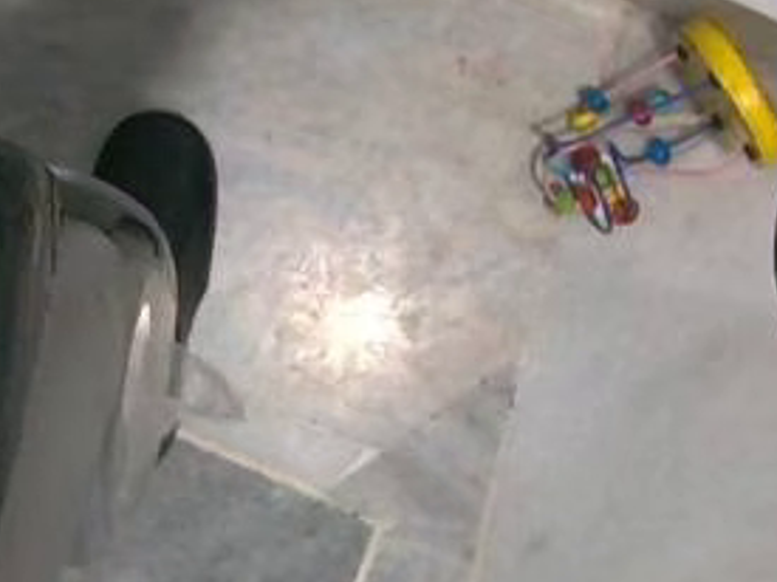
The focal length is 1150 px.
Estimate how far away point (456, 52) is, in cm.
65.1
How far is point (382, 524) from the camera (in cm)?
64.8
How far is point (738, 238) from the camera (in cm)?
65.8
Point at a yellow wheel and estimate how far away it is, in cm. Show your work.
Location: (707, 49)
Endpoints: (690, 24), (774, 162)
Size in the image = √((774 − 690)² + (162 − 24)²) = 162 px
Real size ≈ 8.2 cm
Depth = focal length × real size / size in the image = 1150 × 8.2 / 162 = 58.2 cm
